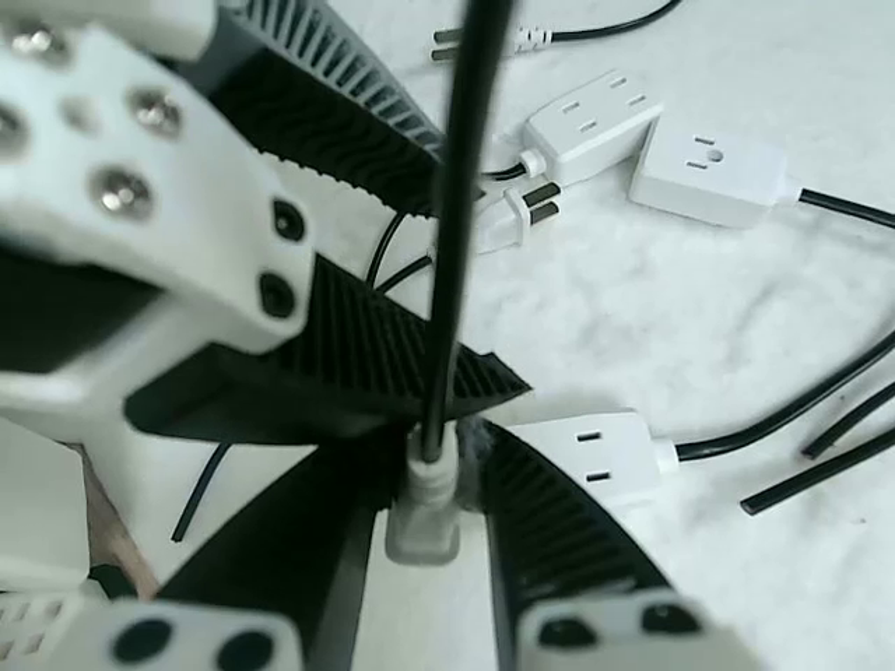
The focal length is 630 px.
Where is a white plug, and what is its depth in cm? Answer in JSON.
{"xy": [607, 450], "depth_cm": 20.2}
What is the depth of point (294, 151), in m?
0.116
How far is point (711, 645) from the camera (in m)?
0.072
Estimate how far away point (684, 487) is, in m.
0.198
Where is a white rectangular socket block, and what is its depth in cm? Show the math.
Position in the image: (592, 129)
Opposite edges: (526, 164), (653, 96)
Apparent span = sqrt((653 - 526)^2 + (164 - 96)^2) = 144 px
Real span ≈ 5.3 cm
Depth = focal length * real span / apparent span = 630 * 5.3 / 144 = 23.2 cm
